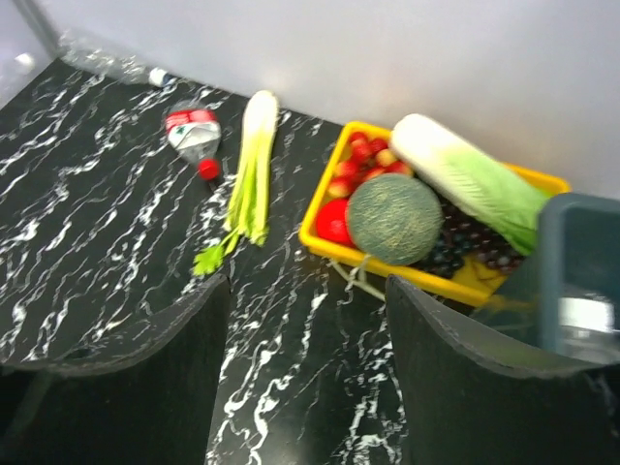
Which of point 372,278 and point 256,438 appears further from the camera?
point 372,278

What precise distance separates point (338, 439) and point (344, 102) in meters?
0.537

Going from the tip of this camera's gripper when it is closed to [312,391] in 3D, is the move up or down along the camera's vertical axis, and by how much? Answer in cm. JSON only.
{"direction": "down", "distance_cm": 18.8}

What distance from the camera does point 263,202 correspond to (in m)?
0.618

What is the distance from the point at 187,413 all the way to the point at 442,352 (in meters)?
0.066

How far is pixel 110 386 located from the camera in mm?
61

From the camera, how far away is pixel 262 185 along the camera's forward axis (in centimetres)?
63.1

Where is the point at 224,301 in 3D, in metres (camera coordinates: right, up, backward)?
(-0.033, -0.024, -0.139)

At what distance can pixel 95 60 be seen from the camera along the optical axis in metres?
0.768

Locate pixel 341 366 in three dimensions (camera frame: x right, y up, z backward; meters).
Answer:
(0.038, -0.179, -0.522)

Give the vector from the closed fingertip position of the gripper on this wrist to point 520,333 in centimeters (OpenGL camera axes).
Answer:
(13.5, -4.3, -9.3)

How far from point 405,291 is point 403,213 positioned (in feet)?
1.083

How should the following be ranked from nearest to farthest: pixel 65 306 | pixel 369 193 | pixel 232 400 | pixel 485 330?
1. pixel 485 330
2. pixel 369 193
3. pixel 232 400
4. pixel 65 306

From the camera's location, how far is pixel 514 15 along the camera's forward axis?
457 mm

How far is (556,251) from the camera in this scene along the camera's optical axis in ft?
0.731

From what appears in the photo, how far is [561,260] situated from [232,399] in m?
0.426

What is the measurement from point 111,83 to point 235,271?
507 mm

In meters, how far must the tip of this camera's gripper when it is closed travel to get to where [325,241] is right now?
0.394

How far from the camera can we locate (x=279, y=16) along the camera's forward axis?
0.579m

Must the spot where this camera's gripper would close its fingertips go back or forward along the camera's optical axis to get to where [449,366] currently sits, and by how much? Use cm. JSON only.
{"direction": "back", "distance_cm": 6.7}

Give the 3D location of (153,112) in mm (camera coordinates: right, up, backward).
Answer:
(-313, 242, -736)

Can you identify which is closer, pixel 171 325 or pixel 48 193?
pixel 171 325

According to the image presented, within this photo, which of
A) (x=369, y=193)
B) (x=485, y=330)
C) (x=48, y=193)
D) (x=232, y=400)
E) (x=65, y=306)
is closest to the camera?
(x=485, y=330)

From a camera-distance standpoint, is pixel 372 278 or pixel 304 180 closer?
pixel 372 278

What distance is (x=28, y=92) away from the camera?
29.74 inches

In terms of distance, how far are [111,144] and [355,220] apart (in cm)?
50.2

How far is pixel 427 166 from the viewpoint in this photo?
1.756 ft
